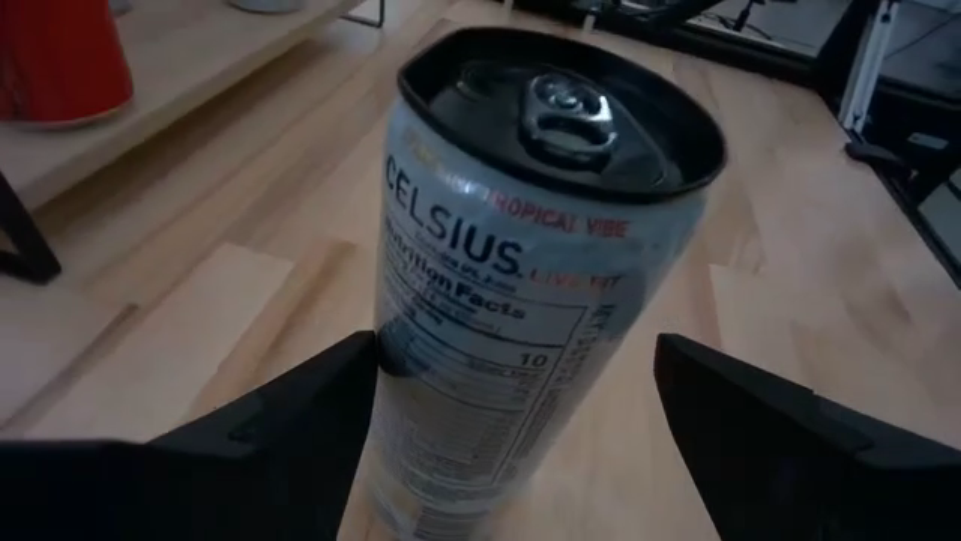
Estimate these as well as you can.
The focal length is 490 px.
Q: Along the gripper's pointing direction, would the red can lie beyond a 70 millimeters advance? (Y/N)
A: Y
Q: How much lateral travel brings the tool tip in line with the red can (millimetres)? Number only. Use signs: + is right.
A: -190
